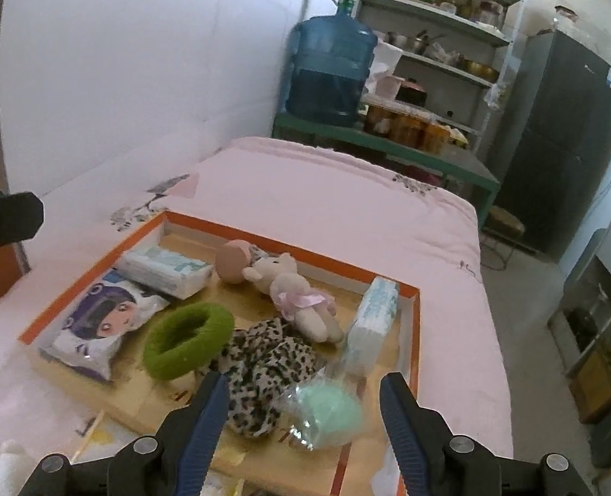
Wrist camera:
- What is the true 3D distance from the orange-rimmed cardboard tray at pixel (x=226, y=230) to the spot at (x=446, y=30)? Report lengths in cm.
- Roughly 231.1 centimeters.
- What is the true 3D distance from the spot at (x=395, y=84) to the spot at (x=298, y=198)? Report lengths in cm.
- Roughly 119.2 centimeters.
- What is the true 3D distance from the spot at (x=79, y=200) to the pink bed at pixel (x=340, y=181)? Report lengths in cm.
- Roughly 43.9 centimeters.
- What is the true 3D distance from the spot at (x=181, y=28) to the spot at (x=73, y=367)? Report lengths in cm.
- Roughly 51.3 centimeters.
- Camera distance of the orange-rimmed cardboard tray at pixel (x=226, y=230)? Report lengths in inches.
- Close to 14.1 inches.
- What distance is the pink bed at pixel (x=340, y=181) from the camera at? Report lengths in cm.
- Depth: 61.4 centimeters.
